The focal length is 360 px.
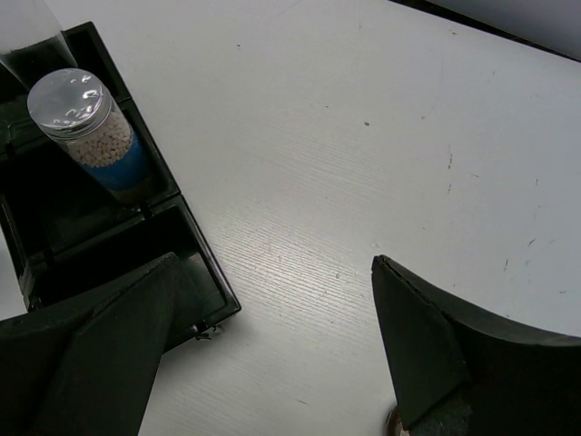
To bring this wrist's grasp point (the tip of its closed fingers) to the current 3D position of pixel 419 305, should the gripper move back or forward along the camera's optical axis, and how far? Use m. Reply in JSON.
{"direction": "back", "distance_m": 0.054}

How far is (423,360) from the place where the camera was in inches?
3.65

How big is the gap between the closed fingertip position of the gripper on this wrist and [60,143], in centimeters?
23.2

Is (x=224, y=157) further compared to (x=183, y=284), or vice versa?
(x=224, y=157)

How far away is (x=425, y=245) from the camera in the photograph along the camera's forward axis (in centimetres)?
39.4

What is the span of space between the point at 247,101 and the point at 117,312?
0.401 metres

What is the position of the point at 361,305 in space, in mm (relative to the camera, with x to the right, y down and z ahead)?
(74, 86, 371)

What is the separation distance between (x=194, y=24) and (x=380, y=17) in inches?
10.42

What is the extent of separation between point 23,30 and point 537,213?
21.29 inches

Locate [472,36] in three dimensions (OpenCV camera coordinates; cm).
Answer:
(25.7, -26.4, 49.8)

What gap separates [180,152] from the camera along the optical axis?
42.7cm

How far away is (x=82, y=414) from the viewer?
0.081 metres

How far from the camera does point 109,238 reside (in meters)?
0.310

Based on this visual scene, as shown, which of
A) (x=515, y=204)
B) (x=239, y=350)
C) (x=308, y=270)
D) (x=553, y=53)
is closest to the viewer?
(x=239, y=350)

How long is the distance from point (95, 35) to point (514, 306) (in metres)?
0.538

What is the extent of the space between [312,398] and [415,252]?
18.6 cm

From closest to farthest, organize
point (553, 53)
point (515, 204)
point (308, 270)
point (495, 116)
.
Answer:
point (308, 270), point (515, 204), point (495, 116), point (553, 53)

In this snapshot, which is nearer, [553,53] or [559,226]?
[559,226]

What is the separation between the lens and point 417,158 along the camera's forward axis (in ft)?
1.412

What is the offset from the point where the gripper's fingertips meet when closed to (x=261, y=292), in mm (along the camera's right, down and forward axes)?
(-24, 56, 224)

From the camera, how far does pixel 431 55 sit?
1.589 feet

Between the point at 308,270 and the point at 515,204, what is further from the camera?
the point at 515,204

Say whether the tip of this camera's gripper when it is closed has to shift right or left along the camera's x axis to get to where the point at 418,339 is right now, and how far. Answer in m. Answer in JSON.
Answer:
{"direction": "right", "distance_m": 0.041}

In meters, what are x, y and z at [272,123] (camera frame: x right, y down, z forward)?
(-0.023, -0.124, 0.443)

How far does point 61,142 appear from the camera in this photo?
275 millimetres

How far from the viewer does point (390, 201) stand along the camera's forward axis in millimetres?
411

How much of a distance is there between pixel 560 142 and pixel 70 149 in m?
0.544
